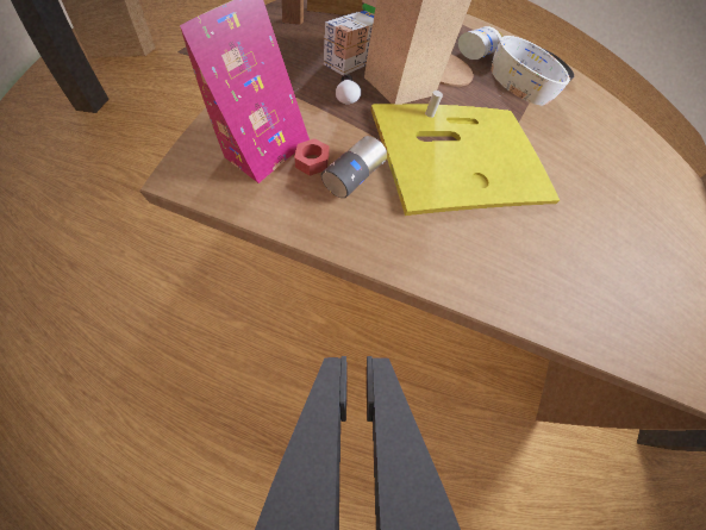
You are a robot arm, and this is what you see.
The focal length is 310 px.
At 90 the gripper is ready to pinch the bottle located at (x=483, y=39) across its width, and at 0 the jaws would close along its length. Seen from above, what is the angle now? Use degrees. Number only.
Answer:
48
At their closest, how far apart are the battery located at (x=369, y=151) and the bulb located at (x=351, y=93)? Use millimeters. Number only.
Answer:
72
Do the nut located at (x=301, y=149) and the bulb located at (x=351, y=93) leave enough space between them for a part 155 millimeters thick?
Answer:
no
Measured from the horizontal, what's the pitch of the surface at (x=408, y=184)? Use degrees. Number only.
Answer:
0
